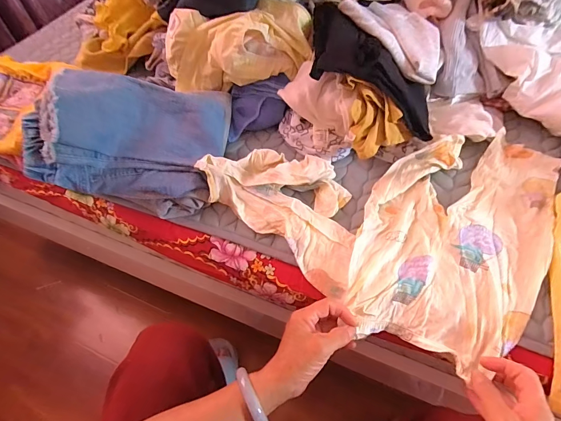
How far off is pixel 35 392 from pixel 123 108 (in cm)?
114.9

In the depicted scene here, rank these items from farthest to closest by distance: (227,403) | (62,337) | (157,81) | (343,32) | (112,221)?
(62,337), (157,81), (112,221), (343,32), (227,403)

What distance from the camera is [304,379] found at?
36.2 centimetres

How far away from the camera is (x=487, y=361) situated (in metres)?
0.39

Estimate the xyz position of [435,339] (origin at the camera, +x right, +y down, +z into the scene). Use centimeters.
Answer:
(19.2, 16.0, 41.6)

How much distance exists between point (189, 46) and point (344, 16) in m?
0.26

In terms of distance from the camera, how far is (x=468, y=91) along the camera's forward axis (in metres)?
0.59

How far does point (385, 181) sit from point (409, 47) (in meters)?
0.22

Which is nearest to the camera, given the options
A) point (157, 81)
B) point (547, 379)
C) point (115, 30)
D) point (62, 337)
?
point (547, 379)

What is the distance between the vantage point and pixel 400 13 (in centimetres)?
59.5

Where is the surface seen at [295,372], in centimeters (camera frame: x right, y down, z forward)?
(1.6, 17.5, 35.6)

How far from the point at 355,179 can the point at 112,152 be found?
389 mm

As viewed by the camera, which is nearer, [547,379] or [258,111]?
[547,379]

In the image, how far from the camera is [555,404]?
1.260 ft

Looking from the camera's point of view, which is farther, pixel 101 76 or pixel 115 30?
pixel 115 30

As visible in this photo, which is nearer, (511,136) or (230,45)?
(230,45)

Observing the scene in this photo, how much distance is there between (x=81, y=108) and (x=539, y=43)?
742mm

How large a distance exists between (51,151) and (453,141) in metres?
0.59

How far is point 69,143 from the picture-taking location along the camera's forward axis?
0.47 m

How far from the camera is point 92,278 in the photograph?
53.49 inches

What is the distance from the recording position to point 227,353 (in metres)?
0.85

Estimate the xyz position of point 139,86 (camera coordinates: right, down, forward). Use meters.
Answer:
(-0.235, -0.204, 0.552)

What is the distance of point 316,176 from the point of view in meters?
0.52
